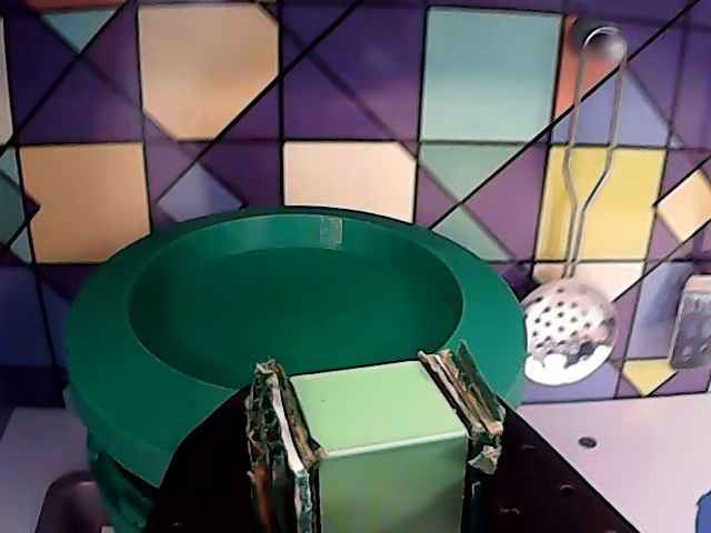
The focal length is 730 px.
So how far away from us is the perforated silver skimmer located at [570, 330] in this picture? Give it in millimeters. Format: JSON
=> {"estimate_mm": 358}
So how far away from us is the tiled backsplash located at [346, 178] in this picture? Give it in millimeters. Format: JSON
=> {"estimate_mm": 346}
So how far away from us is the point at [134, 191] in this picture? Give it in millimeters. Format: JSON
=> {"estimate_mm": 342}
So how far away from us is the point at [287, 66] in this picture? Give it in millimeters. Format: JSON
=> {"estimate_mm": 324}
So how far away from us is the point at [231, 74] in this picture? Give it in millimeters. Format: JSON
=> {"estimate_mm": 324}
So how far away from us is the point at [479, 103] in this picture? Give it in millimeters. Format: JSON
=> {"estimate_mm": 337}
